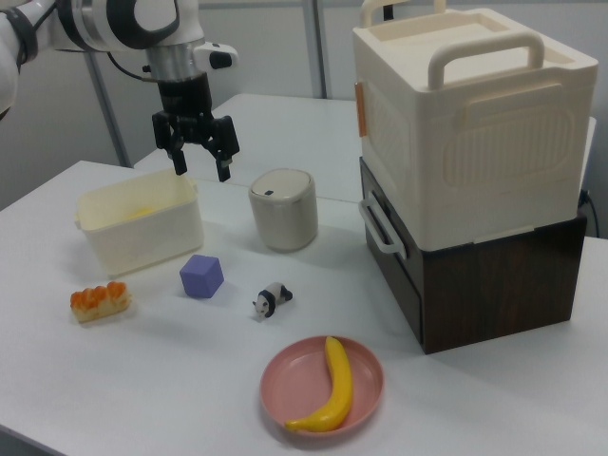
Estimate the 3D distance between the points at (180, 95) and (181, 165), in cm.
14.9
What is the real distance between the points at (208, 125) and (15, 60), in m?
0.32
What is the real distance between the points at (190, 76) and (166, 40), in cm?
6.3
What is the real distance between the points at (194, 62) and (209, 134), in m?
0.12
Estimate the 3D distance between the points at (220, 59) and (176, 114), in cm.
10.5
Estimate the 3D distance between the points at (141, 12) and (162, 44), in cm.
10.1
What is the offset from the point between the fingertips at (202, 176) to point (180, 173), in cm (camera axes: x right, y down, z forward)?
-4.0, -0.6, 1.4
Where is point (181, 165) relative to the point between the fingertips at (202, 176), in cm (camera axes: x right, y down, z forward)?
-3.7, -1.9, 1.5
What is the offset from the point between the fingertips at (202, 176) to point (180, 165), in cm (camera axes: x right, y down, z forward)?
-3.9, -1.9, 1.3
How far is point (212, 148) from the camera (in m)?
0.89
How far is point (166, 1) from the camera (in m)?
0.74
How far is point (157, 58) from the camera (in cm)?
81.7
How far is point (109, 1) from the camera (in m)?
0.70
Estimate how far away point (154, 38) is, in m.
0.75
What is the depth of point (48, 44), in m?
0.75
